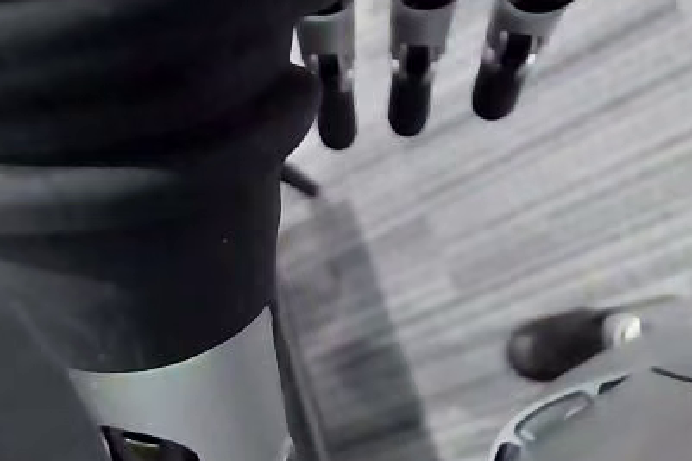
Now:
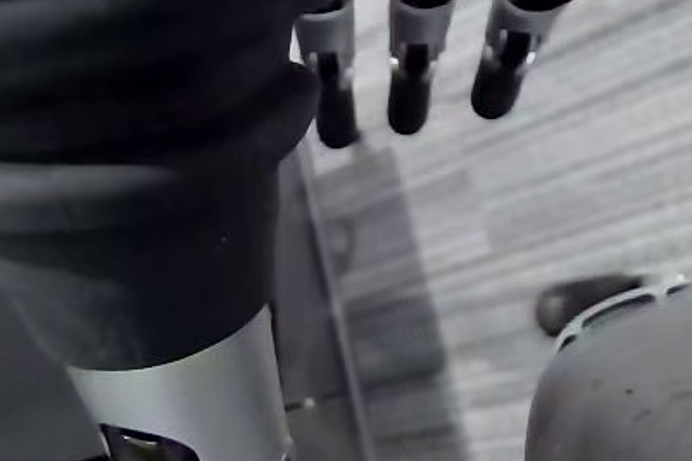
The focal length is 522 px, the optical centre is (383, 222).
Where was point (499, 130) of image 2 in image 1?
[452, 176]
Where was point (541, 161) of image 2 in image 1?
[497, 202]
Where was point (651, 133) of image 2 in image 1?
[599, 168]
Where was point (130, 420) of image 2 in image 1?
on the gripper
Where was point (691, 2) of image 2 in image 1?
[623, 41]
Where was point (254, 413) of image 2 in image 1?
on the gripper
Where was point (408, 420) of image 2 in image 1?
out of view
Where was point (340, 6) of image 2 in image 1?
on the gripper
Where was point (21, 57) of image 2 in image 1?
on the gripper
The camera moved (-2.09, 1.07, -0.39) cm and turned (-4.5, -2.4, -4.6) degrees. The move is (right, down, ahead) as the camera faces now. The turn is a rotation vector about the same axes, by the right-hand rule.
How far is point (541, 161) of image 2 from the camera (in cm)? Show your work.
In image 1: (497, 202)
Lens distortion: small
Corrected for the turn = (497, 202) rotated by (4.5, 2.4, 4.6) degrees = (524, 171)
Shift in x = 524 - 541 = -17 px
Pixels from centre = 524 - 383 = 141 px
Depth = (focal length × move right - pixels from centre × move ahead) / shift = (522 × (-2.09) - 141 × (-0.39)) / (-17) = (-1090.98 - (-54.99)) / (-17) = -1035.99 / (-17) = 60.9 cm
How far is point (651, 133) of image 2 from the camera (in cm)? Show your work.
In image 1: (599, 168)
Lens distortion: small
Corrected for the turn = (599, 168) rotated by (4.5, 2.4, 4.6) degrees = (633, 144)
Shift in x = 633 - 651 = -18 px
Pixels from centre = 633 - 383 = 250 px
Depth = (focal length × move right - pixels from centre × move ahead) / shift = (522 × (-2.09) - 250 × (-0.39)) / (-18) = (-1090.98 - (-97.5)) / (-18) = -993.48 / (-18) = 55.2 cm
